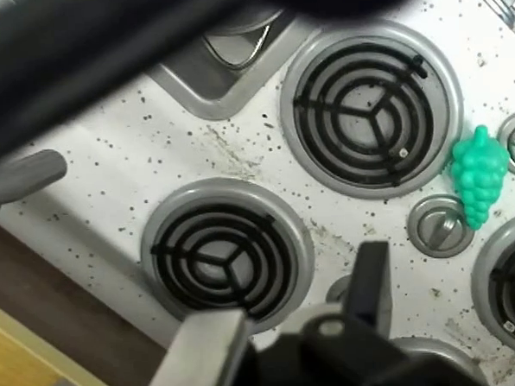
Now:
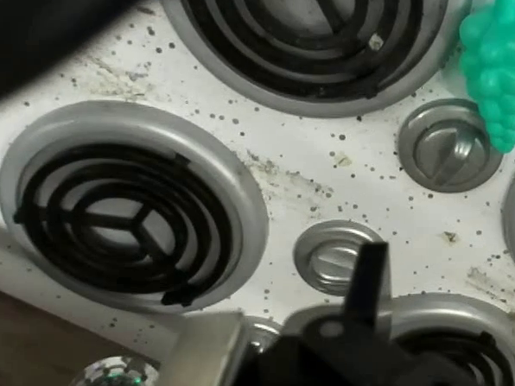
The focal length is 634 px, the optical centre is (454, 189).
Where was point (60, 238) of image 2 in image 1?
[175, 269]
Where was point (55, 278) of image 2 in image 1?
[158, 300]
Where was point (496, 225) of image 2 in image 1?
[467, 286]
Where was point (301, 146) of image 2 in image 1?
[345, 218]
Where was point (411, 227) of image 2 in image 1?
[410, 283]
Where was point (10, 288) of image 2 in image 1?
[120, 309]
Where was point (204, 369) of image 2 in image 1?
on the gripper
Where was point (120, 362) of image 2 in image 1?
hidden
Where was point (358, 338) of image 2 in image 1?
on the gripper
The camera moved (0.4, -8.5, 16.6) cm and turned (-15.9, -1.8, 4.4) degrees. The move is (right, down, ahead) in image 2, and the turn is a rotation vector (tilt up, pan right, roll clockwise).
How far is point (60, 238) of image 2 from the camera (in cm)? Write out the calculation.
Same point in image 1: (175, 269)
Lens distortion: small
Corrected for the turn = (175, 269) rotated by (15.9, 1.8, -4.4) degrees = (199, 112)
Disparity in x = 199 - 60 = 139 px
Pixels from centre = 199 - 454 = -255 px
Depth = (focal length * move right - pixels from centre * move ahead) / disparity = (634 * 0.4 - (-255) * 16.6) / 139 = (253.6 - (-4233)) / 139 = 4486.6 / 139 = 32.3 cm
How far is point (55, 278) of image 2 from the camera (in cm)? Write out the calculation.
Same point in image 1: (158, 300)
Lens distortion: small
Corrected for the turn = (158, 300) rotated by (15.9, 1.8, -4.4) degrees = (188, 144)
Disparity in y = 144 - 278 = -134 px
Pixels from centre = 144 - 189 = -45 px
Depth = (focal length * move down - pixels from centre * move ahead) / disparity = (634 * (-8.5) - (-45) * 16.6) / (-134) = (-5389 - (-747)) / (-134) = -4642 / (-134) = 34.6 cm
